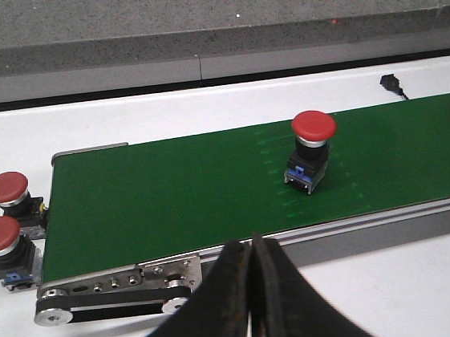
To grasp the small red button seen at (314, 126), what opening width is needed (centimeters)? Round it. about 4cm
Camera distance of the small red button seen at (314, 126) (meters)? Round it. about 0.35m
